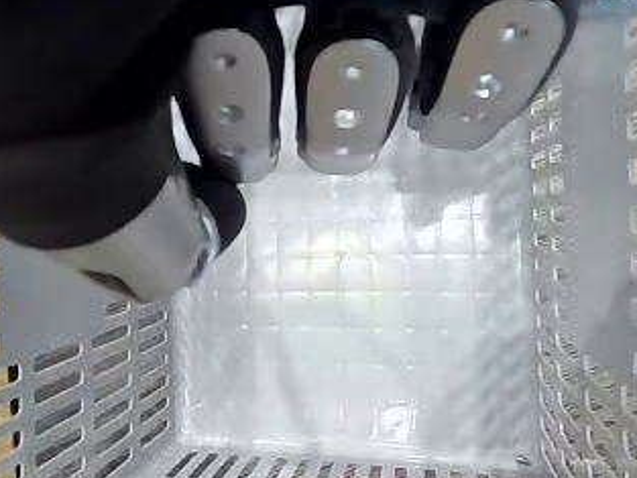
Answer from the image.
distance between point 182,420 and the empty basket at 334,295:
12cm
depth reading for point 420,334:
36cm
farther from viewpoint point 106,131 vs the empty basket at 334,295:
the empty basket at 334,295
point 324,420 z distance from camera:
37cm
farther from camera (point 202,72 vs point 505,316):
point 505,316
d(point 505,316, point 106,131):
32cm
point 182,342–point 324,420 distance:
10cm
point 182,342 range from camera:
38cm
